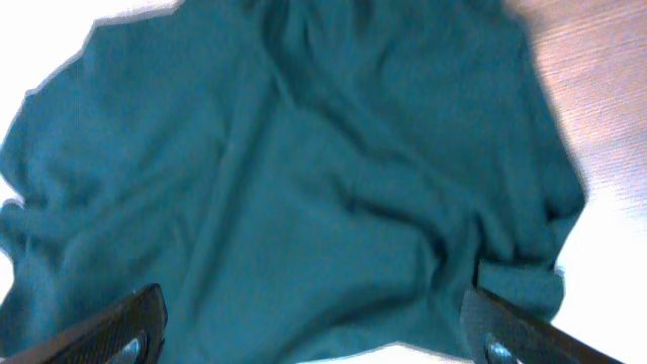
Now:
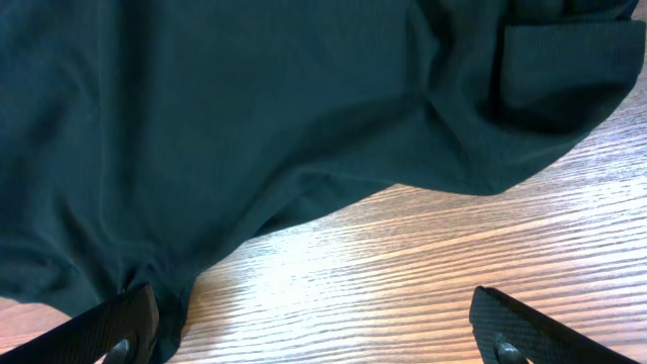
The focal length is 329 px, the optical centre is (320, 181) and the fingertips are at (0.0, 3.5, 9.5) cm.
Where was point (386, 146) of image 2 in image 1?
[399, 319]
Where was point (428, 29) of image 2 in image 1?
[432, 252]
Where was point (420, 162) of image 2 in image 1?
[423, 334]
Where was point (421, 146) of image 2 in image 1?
[423, 323]
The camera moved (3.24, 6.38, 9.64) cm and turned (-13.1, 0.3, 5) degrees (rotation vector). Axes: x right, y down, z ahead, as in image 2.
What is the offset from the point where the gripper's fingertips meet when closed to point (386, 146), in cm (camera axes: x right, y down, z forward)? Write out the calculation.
Same point in image 1: (399, 319)
Lens distortion: small
Corrected for the turn = (399, 319) rotated by (13.1, -0.3, -5) degrees = (400, 230)
Parallax in y = 230 - 146 = 84 px
Pixels from centre = 230 - 181 = 49 px
Depth = (focal length × move down - pixels from centre × move ahead) / parallax = (329 × 6.38 - 49 × 9.64) / 84 = (2099.02 - 472.36) / 84 = 1626.66 / 84 = 19.4 cm
Right of the camera = (x - centre x) × depth / focal length = (386 - 320) × 19.4 / 329 = 3.9 cm
Down from the camera = (y - centre y) × depth / focal length = (146 - 181) × 19.4 / 329 = -2.1 cm
Offset = (right, down, depth) - fingertips = (3.9, -2.1, 19.4) - (0.0, 3.5, 9.5) = (3.9, -5.6, 9.9) cm
Between the fingers? no
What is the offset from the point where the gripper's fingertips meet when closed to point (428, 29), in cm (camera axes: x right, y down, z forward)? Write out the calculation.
Same point in image 1: (432, 252)
Lens distortion: small
Corrected for the turn = (432, 252) rotated by (13.1, -0.3, -5) degrees = (430, 166)
Parallax in y = 166 - 29 = 137 px
Pixels from centre = 166 - 181 = -15 px
Depth = (focal length × move down - pixels from centre × move ahead) / parallax = (329 × 6.38 - (-15) × 9.64) / 137 = (2099.02 - (-144.6)) / 137 = 2243.62 / 137 = 16.4 cm
Right of the camera = (x - centre x) × depth / focal length = (428 - 320) × 16.4 / 329 = 5.4 cm
Down from the camera = (y - centre y) × depth / focal length = (29 - 181) × 16.4 / 329 = -7.6 cm
Offset = (right, down, depth) - fingertips = (5.4, -7.6, 16.4) - (0.0, 3.5, 9.5) = (5.4, -11.1, 6.9) cm
Between the fingers? no
